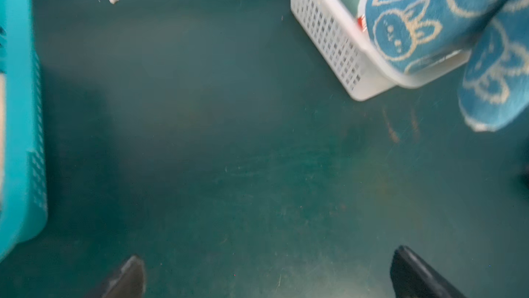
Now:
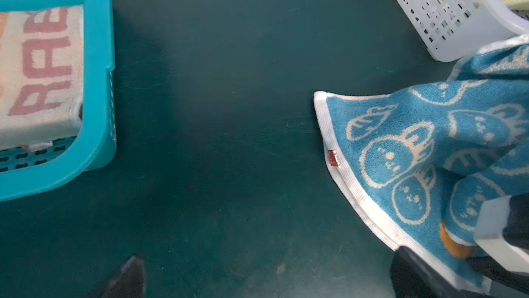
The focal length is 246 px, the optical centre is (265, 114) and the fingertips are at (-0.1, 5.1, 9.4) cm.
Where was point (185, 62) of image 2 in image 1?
[123, 117]
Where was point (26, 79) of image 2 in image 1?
out of view
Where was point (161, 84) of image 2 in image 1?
[97, 142]
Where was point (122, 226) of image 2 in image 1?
out of view
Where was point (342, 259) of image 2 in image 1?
[282, 293]
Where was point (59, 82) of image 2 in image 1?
out of view
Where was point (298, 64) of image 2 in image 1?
[234, 112]
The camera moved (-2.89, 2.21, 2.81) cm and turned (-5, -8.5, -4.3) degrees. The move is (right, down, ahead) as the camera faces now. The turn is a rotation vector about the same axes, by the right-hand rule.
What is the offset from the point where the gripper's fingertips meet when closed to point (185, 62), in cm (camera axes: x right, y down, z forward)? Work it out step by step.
In image 1: (123, 117)
Lens distortion: small, but non-square pixels can throw off triangulation
Estimated depth ≈ 26.7 cm
Right of the camera ≈ -8.7 cm
Down from the camera ≈ -5.3 cm
Offset = (right, down, depth) - fingertips = (-8.7, -5.3, 26.7) - (-0.1, 5.1, 9.4) = (-8.6, -10.4, 17.3) cm
Between the fingers? no
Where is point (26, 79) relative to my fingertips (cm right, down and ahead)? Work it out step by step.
In image 1: out of view, so can't triangulate
Estimated depth ≈ 22.5 cm
Right of the camera = (x - centre x) × depth / focal length = (26 - 265) × 22.5 / 246 = -21.9 cm
Down from the camera = (y - centre y) × depth / focal length = (79 - 114) × 22.5 / 246 = -3.2 cm
Offset = (right, down, depth) - fingertips = (-21.9, -3.2, 22.5) - (-0.1, 5.1, 9.4) = (-21.8, -8.3, 13.1) cm
Between the fingers? no
